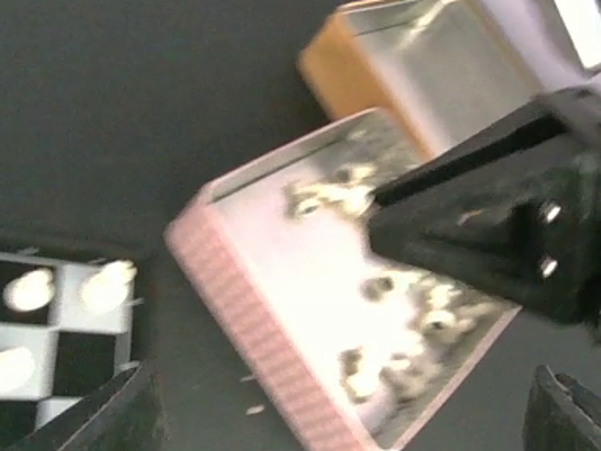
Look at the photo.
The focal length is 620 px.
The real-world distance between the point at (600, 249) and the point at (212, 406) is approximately 215 mm.
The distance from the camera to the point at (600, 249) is 198 mm.
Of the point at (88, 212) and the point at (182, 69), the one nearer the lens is the point at (88, 212).
